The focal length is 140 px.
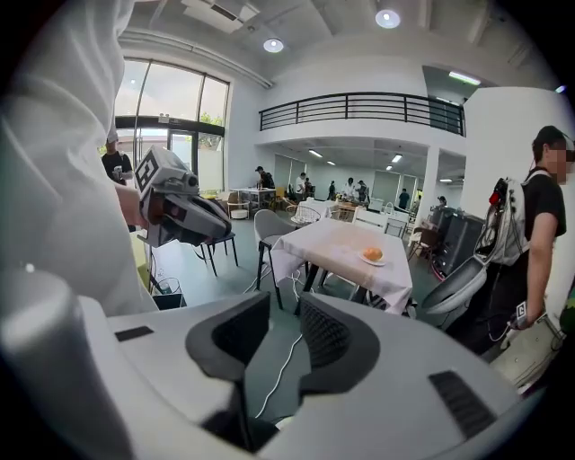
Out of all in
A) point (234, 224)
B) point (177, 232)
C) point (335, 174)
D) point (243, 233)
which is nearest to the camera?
point (177, 232)

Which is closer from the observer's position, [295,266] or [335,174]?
[295,266]

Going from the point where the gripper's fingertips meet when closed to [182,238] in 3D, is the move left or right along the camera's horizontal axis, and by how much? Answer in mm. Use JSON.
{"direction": "left", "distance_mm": 195}

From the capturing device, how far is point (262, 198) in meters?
3.782

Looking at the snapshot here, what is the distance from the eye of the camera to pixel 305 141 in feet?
14.482

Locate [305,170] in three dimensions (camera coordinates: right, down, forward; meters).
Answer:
(0.959, -2.929, 6.526)

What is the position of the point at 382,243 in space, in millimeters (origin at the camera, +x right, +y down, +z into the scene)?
(656, 102, 823)

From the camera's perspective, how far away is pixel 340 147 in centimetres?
422.6

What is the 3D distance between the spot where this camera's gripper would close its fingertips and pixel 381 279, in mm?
577

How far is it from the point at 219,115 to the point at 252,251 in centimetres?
451.0

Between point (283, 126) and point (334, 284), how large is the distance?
4769 mm

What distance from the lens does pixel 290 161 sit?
628.3 centimetres

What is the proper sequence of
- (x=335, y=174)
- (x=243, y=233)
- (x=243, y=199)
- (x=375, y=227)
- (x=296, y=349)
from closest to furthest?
(x=296, y=349)
(x=375, y=227)
(x=243, y=233)
(x=243, y=199)
(x=335, y=174)

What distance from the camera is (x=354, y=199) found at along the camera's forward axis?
14.444 feet

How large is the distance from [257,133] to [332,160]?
3540 mm

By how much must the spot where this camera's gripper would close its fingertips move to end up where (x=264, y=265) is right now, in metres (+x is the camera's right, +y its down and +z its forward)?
(-0.291, 0.445, 1.662)

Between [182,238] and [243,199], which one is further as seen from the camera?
[243,199]

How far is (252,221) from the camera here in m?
3.468

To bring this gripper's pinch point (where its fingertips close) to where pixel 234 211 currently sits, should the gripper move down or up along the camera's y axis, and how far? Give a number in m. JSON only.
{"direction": "up", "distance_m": 0.519}

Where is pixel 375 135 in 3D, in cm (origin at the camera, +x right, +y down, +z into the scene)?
(215.7, -227.9, 260.4)

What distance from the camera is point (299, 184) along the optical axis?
588.6 centimetres

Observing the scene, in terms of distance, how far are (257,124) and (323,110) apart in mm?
2530

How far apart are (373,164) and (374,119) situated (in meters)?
3.400

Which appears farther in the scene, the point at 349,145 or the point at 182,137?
the point at 349,145

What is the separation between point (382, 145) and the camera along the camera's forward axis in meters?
3.276

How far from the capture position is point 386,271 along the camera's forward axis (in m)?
0.524

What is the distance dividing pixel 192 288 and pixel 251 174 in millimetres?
4503
